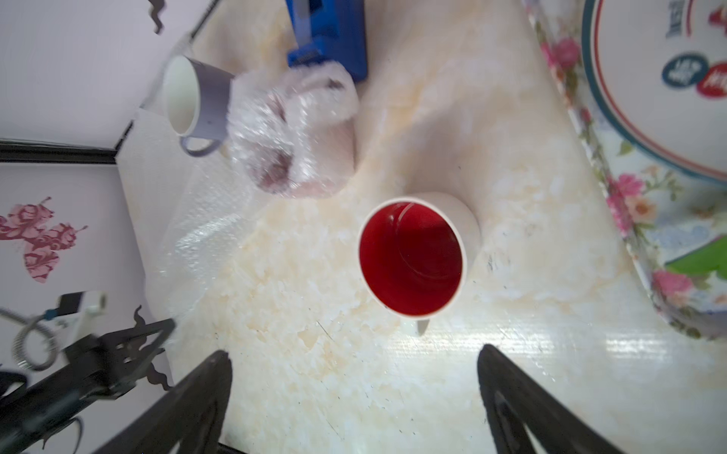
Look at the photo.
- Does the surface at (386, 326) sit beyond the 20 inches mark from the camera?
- no
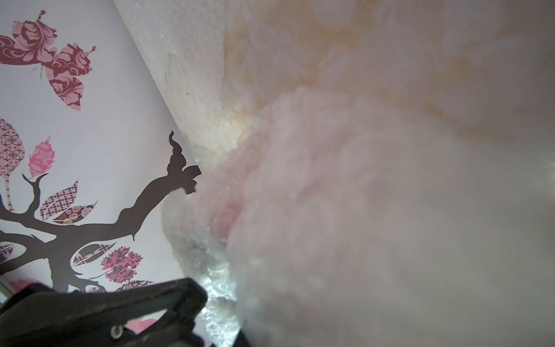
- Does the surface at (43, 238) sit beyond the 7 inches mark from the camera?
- yes
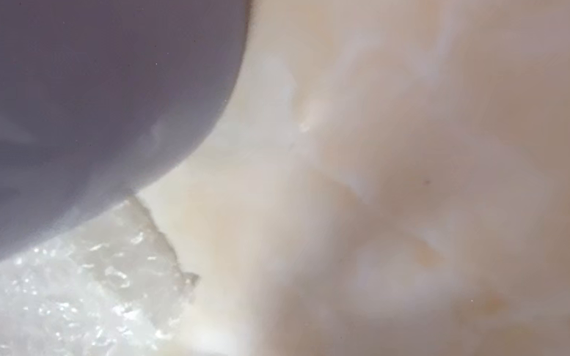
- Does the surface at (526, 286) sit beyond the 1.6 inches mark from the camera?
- yes
